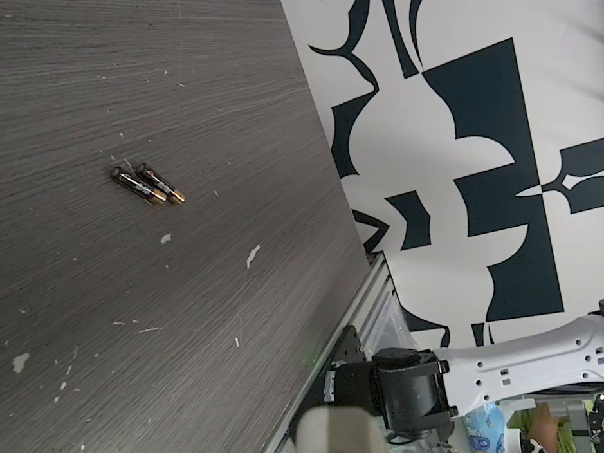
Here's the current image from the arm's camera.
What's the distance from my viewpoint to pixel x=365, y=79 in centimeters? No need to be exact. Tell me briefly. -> The depth is 70 cm.
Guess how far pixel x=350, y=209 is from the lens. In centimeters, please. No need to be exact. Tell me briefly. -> Pixel x=350, y=209 sits about 72 cm away.
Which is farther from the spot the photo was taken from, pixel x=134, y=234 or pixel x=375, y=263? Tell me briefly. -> Pixel x=375, y=263, I'd say.
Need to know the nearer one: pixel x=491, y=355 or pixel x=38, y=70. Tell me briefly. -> Pixel x=38, y=70.
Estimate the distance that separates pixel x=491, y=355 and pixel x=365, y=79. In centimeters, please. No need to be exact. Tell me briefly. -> Around 45 cm.
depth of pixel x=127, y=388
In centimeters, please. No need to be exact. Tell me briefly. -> It's 32 cm away.
